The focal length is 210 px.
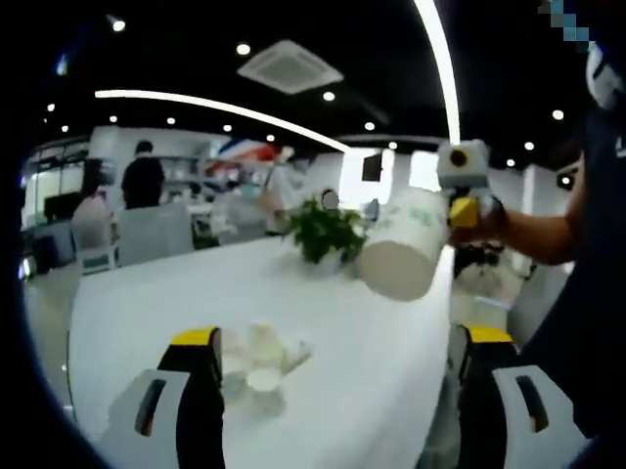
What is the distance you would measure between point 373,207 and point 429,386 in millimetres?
2197

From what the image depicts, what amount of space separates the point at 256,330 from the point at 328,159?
672.7 cm

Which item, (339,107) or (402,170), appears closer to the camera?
(339,107)

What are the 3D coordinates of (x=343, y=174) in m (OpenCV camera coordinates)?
(0.314, -2.043, 6.221)

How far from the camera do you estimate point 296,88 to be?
2137mm

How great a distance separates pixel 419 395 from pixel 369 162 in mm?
2301

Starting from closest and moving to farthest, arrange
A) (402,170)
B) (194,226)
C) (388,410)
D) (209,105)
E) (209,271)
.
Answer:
(388,410) < (209,271) < (194,226) < (209,105) < (402,170)

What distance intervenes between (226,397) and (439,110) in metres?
4.21

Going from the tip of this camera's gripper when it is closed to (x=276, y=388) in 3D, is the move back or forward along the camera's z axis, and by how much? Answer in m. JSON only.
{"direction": "forward", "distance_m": 0.126}

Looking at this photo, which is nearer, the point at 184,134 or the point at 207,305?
the point at 207,305

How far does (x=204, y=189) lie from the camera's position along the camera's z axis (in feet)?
13.80

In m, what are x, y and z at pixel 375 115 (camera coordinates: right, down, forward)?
(0.871, -2.626, 3.763)

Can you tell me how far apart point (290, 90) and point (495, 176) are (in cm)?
478.1

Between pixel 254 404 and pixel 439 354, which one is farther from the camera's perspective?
pixel 439 354

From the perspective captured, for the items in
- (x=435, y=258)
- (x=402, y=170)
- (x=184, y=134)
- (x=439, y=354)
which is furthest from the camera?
(x=402, y=170)

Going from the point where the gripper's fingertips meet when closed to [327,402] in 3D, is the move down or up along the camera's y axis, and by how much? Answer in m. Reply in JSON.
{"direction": "down", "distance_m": 0.251}

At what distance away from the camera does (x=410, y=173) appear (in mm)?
5079

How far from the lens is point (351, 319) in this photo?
0.59 meters

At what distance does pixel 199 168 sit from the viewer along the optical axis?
13.132 ft

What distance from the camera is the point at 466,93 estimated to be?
1965 mm

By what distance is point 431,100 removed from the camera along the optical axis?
252.9 cm

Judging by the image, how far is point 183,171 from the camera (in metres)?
3.68

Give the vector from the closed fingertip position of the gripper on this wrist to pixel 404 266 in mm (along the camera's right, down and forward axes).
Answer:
(49, -34, 5)

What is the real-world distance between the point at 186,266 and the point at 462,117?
4.27 metres

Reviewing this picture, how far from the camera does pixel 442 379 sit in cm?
35.0

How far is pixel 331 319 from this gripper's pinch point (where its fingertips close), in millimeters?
500

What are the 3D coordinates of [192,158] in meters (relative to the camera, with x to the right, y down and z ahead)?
(-3.331, -1.927, 3.796)
